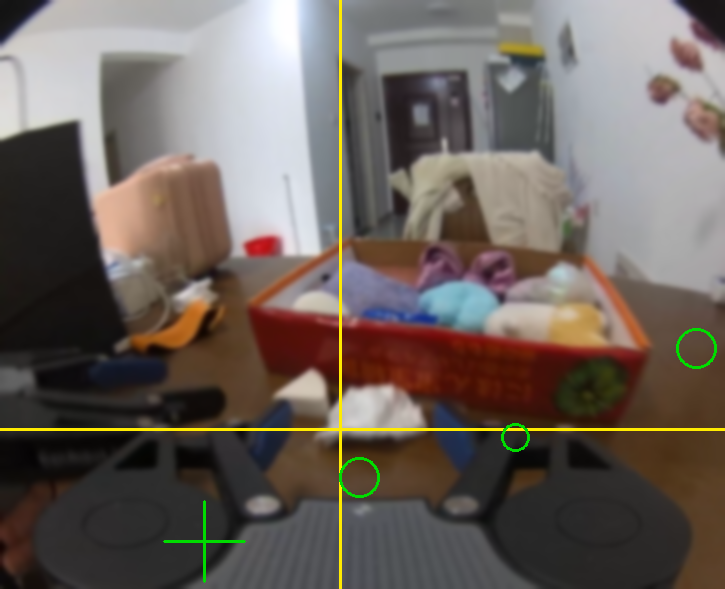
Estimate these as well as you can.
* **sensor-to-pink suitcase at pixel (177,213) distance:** 19.5 inches
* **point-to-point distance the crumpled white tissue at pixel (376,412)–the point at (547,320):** 6.6 inches
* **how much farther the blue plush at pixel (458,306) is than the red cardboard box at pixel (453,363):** 4.0 inches
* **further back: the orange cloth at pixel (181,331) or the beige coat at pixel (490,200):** The beige coat
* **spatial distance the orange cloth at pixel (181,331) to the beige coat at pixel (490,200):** 35.5 inches
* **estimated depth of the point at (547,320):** 10.3 inches
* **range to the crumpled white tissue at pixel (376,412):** 8.9 inches
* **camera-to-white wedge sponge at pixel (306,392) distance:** 10.0 inches
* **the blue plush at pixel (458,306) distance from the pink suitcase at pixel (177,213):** 19.0 inches
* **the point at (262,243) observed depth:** 111.7 inches
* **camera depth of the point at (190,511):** 1.9 inches
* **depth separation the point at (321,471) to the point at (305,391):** 1.8 inches
